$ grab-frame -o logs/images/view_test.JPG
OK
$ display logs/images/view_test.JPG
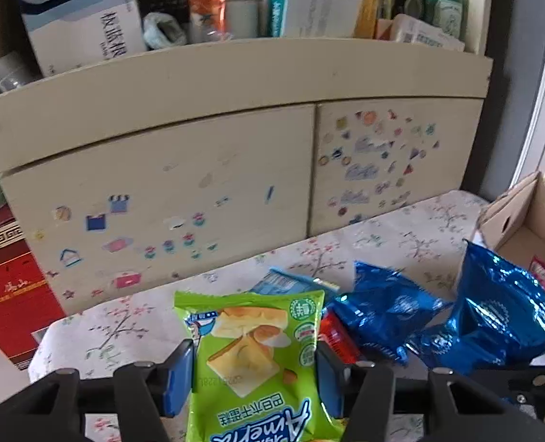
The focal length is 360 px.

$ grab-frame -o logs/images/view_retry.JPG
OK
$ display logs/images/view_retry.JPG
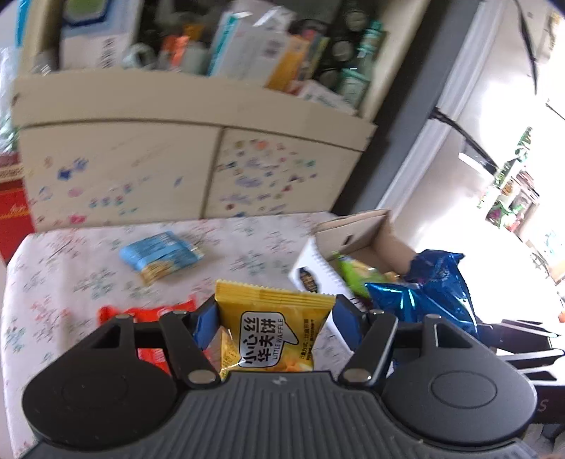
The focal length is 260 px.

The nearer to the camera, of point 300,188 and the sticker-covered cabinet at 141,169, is the sticker-covered cabinet at 141,169.
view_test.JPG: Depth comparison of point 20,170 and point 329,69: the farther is point 329,69.
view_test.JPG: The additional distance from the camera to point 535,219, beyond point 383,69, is 6 cm.
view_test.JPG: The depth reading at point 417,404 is 8 cm.
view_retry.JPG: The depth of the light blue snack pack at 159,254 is 29 cm.
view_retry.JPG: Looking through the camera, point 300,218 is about 48 cm away.
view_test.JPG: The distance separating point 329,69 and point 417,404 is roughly 27 cm.
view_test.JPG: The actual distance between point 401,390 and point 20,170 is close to 27 cm.
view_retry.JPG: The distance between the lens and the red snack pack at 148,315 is 21 cm.
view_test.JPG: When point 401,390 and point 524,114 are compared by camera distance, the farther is point 524,114.
